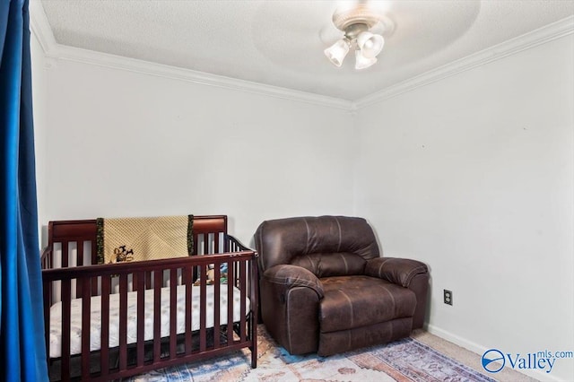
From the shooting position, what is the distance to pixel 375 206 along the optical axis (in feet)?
11.3

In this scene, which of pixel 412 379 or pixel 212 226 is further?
pixel 212 226

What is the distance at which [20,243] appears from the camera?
47.3 inches

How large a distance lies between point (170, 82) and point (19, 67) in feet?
5.54

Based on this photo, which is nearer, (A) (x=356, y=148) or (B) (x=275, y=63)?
(B) (x=275, y=63)

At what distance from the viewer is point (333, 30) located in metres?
2.11

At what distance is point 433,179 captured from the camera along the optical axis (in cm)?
282

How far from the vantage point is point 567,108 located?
201 centimetres

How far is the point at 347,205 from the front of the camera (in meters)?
3.69

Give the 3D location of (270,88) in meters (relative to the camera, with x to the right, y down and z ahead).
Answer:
(-0.16, -1.00, 3.23)

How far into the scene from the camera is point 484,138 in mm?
2432

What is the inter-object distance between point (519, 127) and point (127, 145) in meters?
2.86

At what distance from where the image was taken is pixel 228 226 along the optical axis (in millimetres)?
3014

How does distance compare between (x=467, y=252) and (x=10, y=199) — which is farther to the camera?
(x=467, y=252)

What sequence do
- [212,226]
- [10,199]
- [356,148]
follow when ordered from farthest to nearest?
[356,148] > [212,226] > [10,199]

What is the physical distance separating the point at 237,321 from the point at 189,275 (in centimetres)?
50

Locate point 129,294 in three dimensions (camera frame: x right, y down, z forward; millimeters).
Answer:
(-1126, 741, 2373)

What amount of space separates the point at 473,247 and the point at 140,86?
289cm

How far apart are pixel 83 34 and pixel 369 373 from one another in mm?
2908

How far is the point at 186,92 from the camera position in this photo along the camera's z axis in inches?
113

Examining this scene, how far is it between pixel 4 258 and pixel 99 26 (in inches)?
63.5

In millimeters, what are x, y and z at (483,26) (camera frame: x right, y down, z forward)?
(1216, -1016, 2049)

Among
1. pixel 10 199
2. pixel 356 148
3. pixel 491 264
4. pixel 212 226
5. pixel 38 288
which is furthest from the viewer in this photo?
pixel 356 148
